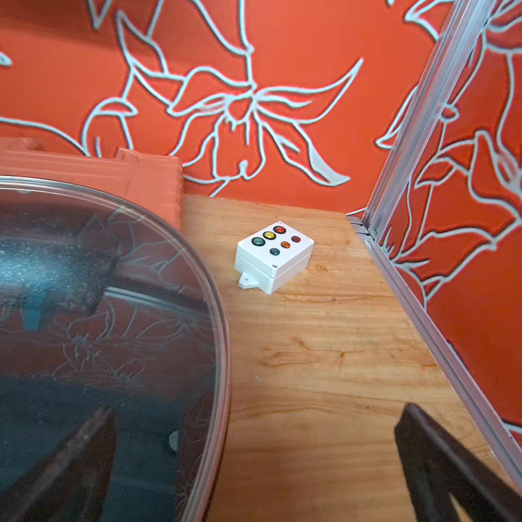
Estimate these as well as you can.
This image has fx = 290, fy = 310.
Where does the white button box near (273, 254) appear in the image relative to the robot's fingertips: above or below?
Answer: above
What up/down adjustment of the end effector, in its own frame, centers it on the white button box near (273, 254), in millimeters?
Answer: down: 57 mm
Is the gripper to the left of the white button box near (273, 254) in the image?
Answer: yes
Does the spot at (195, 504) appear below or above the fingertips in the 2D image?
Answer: below
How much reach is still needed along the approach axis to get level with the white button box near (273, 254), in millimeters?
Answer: 228 mm
